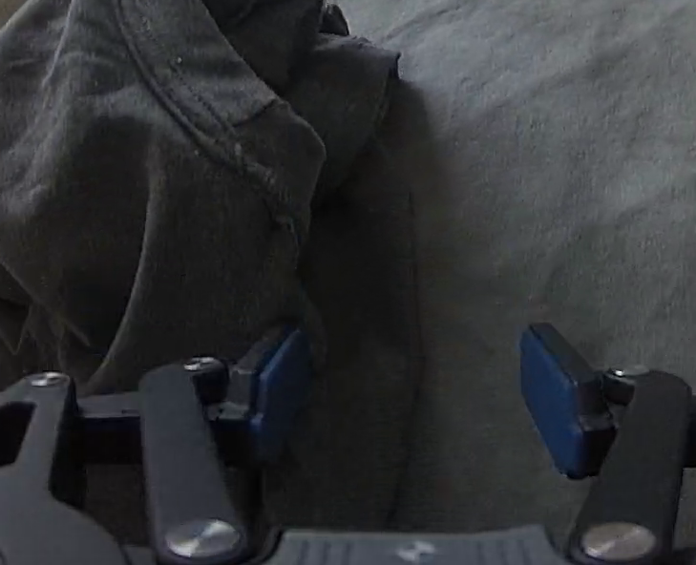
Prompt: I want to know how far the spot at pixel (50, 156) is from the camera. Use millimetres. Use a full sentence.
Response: The camera is separated from the spot at pixel (50, 156) by 176 millimetres.

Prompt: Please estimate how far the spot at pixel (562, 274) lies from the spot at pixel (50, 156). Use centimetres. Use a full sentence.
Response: The spot at pixel (50, 156) lies at a distance from the spot at pixel (562, 274) of about 13.9 centimetres.

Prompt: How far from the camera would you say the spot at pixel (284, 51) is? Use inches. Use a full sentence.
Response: From the viewpoint of this photo, the spot at pixel (284, 51) is 8.5 inches away.

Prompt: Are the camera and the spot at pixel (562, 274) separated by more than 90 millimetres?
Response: Yes

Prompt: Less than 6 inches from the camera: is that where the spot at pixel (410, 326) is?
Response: No

